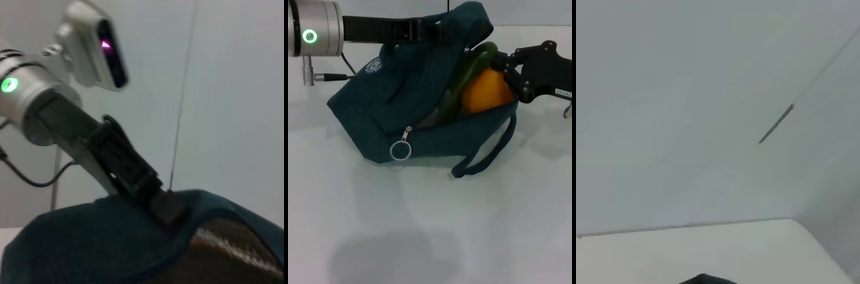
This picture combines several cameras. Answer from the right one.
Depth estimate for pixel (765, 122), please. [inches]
Depth: 23.2 inches.
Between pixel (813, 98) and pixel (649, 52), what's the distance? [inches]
Estimated: 9.1 inches.
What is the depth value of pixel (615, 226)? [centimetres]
Looks like 56.0 centimetres.
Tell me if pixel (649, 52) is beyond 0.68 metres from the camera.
Nope
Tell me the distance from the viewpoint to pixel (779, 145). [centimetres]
Roughly 64.7 centimetres from the viewpoint.
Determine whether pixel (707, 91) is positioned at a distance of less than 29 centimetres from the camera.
Nope
